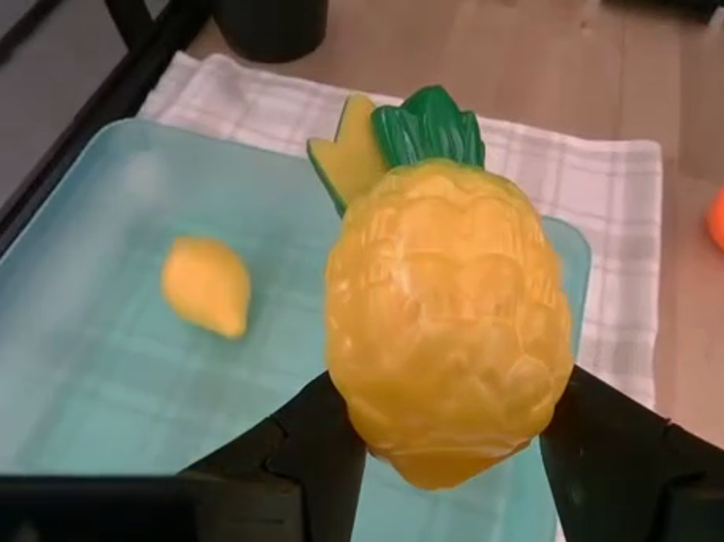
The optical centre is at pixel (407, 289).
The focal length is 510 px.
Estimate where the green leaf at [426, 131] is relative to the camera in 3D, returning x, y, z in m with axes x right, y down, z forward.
0.003, -0.028, 0.090

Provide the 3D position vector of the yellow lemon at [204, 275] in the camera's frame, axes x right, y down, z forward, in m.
-0.101, -0.007, 0.254

